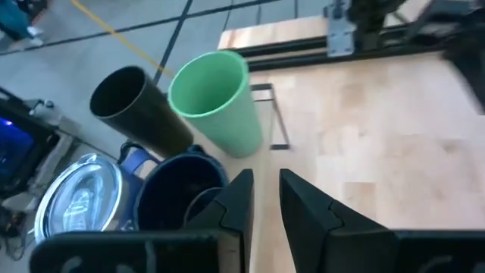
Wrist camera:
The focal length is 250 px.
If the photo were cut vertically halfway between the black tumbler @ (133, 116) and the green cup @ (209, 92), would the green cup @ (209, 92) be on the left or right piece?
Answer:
Right.
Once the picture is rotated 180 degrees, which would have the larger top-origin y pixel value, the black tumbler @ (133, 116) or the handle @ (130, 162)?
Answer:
The black tumbler.
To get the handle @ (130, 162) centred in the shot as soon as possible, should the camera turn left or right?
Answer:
Left.
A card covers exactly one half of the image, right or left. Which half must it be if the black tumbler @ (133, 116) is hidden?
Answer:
Left.
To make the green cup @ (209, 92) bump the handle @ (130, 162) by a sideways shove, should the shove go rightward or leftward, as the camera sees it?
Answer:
Leftward.
